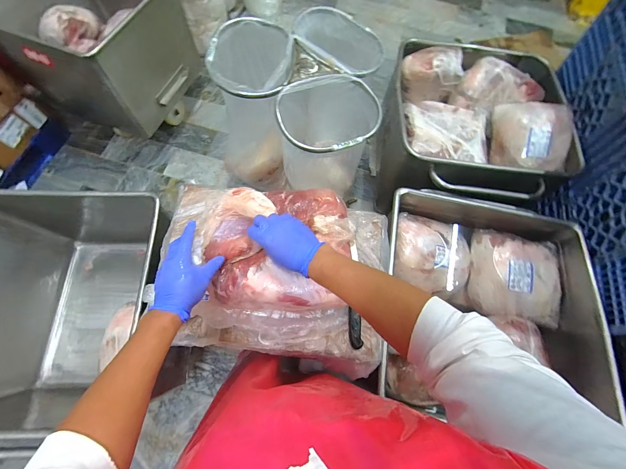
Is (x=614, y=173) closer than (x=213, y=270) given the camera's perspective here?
No

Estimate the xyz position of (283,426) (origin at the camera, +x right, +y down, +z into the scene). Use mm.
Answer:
(-28, 182, 260)

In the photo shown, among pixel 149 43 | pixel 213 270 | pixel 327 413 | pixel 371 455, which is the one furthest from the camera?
pixel 149 43

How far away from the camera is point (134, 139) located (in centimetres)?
160.4

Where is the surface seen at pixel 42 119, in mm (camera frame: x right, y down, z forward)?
(-1387, -588, 1409)

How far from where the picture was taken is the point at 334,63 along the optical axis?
0.934 metres

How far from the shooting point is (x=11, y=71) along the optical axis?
1241mm

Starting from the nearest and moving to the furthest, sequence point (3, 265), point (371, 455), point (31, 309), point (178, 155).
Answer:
point (371, 455), point (3, 265), point (31, 309), point (178, 155)

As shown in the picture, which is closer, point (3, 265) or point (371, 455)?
point (371, 455)

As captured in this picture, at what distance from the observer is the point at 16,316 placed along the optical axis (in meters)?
1.020

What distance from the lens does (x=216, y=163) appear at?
1.622m

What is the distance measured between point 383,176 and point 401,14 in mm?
1536

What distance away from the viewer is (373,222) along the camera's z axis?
78.3cm

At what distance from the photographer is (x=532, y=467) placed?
0.598ft

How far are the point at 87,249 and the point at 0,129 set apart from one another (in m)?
0.678

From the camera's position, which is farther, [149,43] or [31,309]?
[149,43]

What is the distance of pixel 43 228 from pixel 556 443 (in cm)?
154.4

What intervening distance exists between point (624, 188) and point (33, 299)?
2058 mm

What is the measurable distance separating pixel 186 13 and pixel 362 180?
4.573 feet

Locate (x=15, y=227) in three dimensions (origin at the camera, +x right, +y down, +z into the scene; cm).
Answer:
(-107.4, -2.6, 99.2)

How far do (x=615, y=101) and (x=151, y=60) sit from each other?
173.5cm

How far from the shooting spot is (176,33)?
1.283m

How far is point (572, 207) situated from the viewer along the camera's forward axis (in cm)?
100.1
